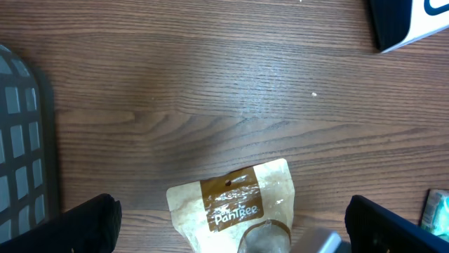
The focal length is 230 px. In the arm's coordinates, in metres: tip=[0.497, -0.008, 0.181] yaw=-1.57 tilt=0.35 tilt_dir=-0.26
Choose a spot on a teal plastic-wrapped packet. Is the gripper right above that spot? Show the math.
Teal plastic-wrapped packet: at (436, 215)
Where the gripper would land: (210, 136)
Gap right in the picture ≈ 0.297 m
Gap up in the picture ≈ -0.104 m
Picture right, in the arm's axes = (cos(yaw), sin(yaw)) = (cos(-1.57), sin(-1.57)) = (0.001, -1.000)
Picture up, in the arm's axes = (-sin(yaw), cos(yaw)) = (1.000, 0.001)
Move = gap right × picture right + gap up × picture up = 0.297 × (0.001, -1.000) + (-0.104) × (1.000, 0.001) = (-0.104, -0.297) m
New position = tip + move = (0.497, -0.008) + (-0.104, -0.297) = (0.393, -0.305) m
Length of the move = √((-0.104)² + (-0.297)²) = 0.315 m
Lined up (within 0.02 m)? 0.315 ≥ 0.02, so no
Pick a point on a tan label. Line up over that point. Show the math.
Tan label: at (231, 190)
Where the gripper would land: (210, 136)
Gap right in the picture ≈ 0.025 m
Gap up in the picture ≈ -0.064 m
Picture right, in the arm's axes = (cos(yaw), sin(yaw)) = (cos(-1.57), sin(-1.57)) = (0.001, -1.000)
Picture up, in the arm's axes = (-sin(yaw), cos(yaw)) = (1.000, 0.001)
Move = gap right × picture right + gap up × picture up = 0.025 × (0.001, -1.000) + (-0.064) × (1.000, 0.001) = (-0.064, -0.025) m
New position = tip + move = (0.497, -0.008) + (-0.064, -0.025) = (0.433, -0.033) m
Length of the move = √((-0.064)² + (-0.025)²) = 0.069 m
Already lined up (within 0.02 m)? 0.069 ≥ 0.02, so no
